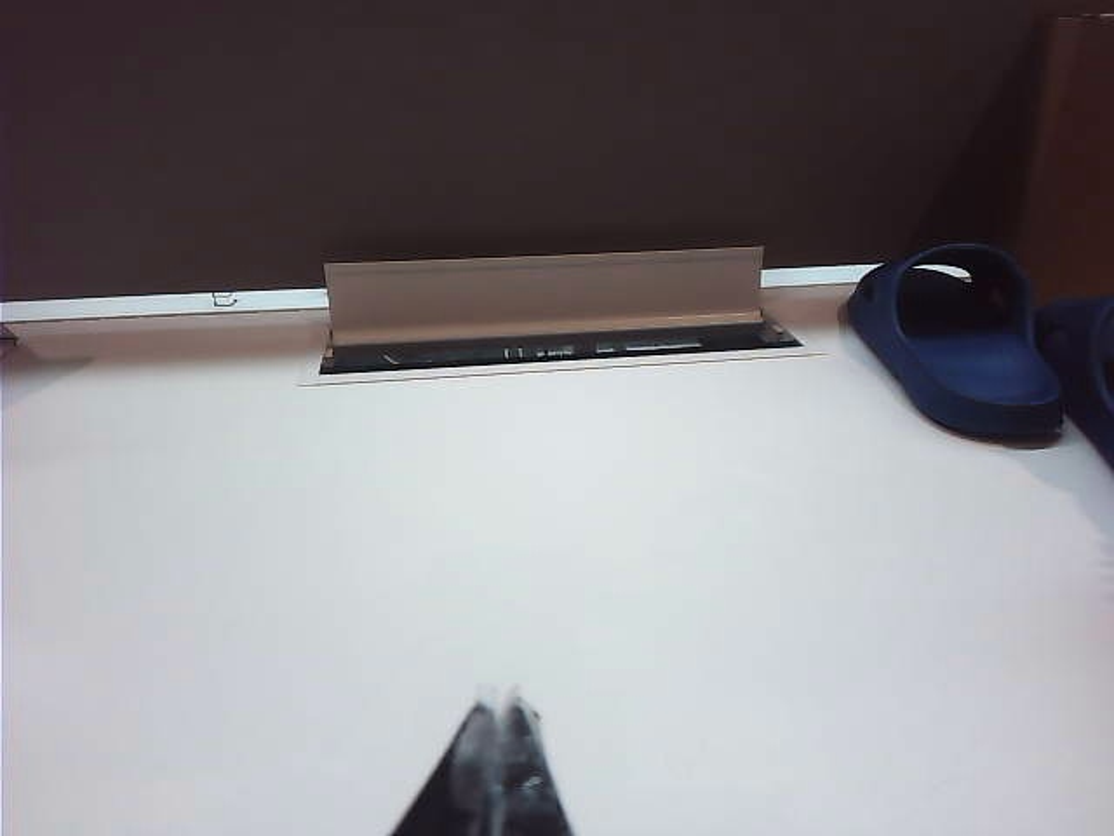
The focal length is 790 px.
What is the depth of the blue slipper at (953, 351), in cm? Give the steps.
Real size ≈ 10.0 cm
Edges: (891, 370), (1031, 329)
Apparent size = sqrt((1031 - 891)^2 + (370 - 329)^2) = 146 px
Distance from the camera = focal length * real size / apparent size = 790 * 10.0 / 146 = 54.1 cm
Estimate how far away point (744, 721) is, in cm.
30.0
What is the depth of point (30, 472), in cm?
45.0
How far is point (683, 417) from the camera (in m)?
0.51
